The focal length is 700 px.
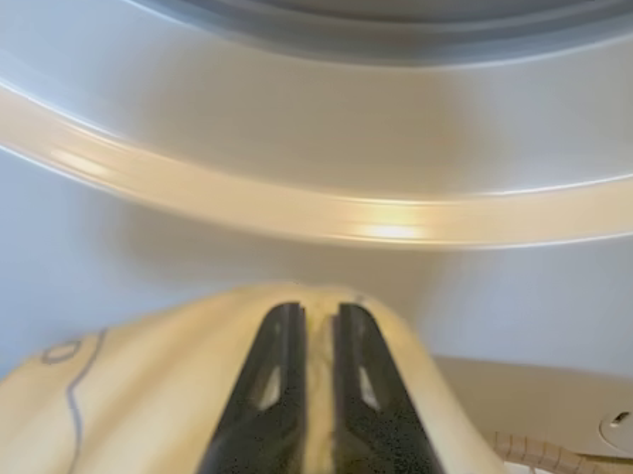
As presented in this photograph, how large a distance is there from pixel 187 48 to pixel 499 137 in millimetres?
109

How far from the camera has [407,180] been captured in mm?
260

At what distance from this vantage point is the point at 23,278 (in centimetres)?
32.4

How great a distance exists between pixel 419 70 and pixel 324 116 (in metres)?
0.038

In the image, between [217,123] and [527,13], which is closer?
[527,13]

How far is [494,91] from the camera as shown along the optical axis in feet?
0.737

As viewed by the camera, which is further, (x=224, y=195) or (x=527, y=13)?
(x=224, y=195)

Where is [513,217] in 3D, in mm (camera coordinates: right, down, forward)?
(73, -7, 258)

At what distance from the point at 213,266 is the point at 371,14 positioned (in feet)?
0.436

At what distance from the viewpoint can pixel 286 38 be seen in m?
0.219

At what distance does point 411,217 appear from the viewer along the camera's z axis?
0.874ft

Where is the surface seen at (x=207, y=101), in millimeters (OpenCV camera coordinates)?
(-37, -47, 241)

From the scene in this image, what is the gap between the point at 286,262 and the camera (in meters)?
0.286

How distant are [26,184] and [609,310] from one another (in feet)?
0.776

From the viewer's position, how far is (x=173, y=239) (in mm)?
284

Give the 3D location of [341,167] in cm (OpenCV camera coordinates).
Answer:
(1.0, -2.5, 25.8)

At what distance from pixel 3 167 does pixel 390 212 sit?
145 millimetres

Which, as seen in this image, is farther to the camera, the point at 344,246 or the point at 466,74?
the point at 344,246

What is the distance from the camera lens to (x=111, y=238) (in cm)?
28.7

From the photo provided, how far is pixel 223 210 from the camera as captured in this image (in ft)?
0.882

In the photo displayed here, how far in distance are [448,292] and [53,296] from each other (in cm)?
18.6
